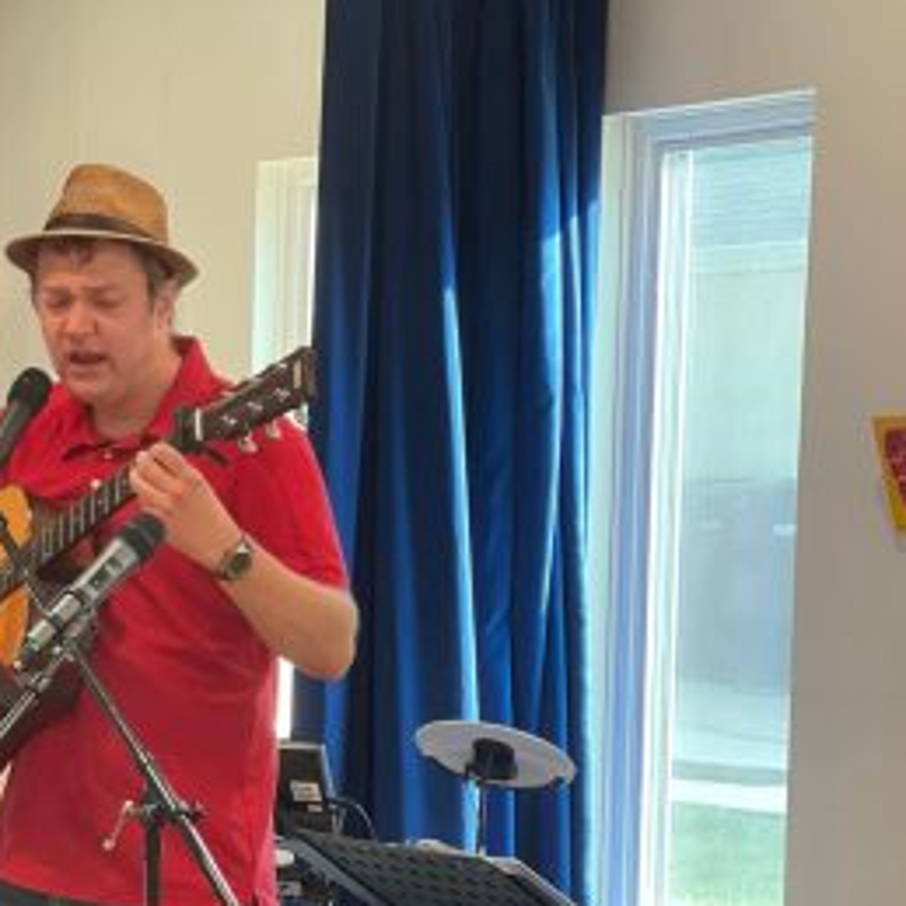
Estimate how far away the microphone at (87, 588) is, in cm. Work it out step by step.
Edge pixels: (155, 520), (20, 670)
Physical size across the view ~ 19.9 cm
Size in pixels = sqrt((155 - 20)**2 + (670 - 520)**2) = 202 px
Focal length ~ 3340 px
Distance from the camera = focal length * physical size / size in pixels = 3340 * 19.9 / 202 = 329.0 cm
